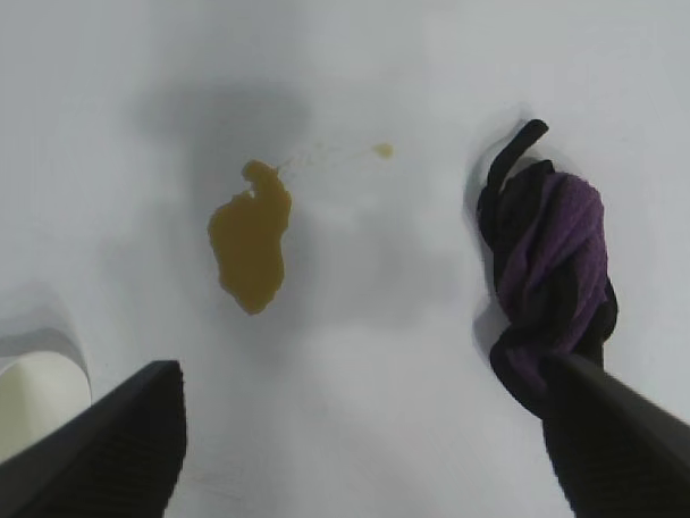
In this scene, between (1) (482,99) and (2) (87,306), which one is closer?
(1) (482,99)

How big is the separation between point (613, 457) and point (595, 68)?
215mm

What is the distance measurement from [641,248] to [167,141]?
23.9cm

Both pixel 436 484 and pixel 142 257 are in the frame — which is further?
pixel 142 257

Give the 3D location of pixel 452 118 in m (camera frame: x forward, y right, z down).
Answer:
(0.274, 0.051, -0.066)

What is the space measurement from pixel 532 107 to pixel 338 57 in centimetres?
9.8

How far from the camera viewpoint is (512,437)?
0.26 m

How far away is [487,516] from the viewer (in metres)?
0.26

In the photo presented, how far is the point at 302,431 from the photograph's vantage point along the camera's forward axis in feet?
0.94

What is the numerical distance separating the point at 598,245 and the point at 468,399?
89 mm

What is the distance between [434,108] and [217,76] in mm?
117

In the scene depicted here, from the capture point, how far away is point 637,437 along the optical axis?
82mm

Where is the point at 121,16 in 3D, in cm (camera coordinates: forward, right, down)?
(32.6, -12.3, -13.4)

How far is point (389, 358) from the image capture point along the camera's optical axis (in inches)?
10.91

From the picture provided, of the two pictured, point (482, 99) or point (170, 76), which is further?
point (170, 76)

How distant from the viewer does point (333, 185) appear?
0.29 meters

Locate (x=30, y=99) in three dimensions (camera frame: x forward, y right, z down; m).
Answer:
(0.339, -0.181, -0.092)

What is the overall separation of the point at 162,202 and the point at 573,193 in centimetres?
20.6

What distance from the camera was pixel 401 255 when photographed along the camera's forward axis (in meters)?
0.28

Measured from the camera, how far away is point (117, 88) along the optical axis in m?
0.33

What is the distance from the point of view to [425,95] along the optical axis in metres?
0.28
